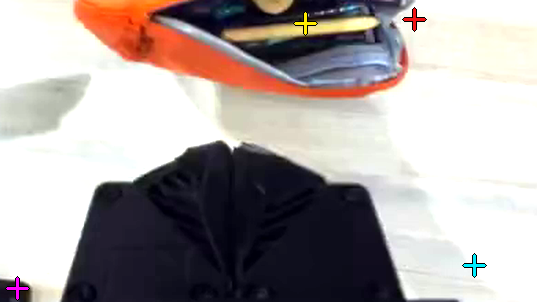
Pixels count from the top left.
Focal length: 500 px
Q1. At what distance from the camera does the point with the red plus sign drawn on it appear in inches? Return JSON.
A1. {"result_in": 15}

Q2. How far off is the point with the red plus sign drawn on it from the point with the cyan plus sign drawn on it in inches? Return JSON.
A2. {"result_in": 9}

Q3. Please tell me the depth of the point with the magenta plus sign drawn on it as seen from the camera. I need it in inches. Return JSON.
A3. {"result_in": 18}

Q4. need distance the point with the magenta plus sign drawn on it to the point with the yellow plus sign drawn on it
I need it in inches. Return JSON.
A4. {"result_in": 14}

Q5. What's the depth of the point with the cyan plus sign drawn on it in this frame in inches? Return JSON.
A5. {"result_in": 19}

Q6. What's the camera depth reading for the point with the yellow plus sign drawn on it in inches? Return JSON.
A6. {"result_in": 14}

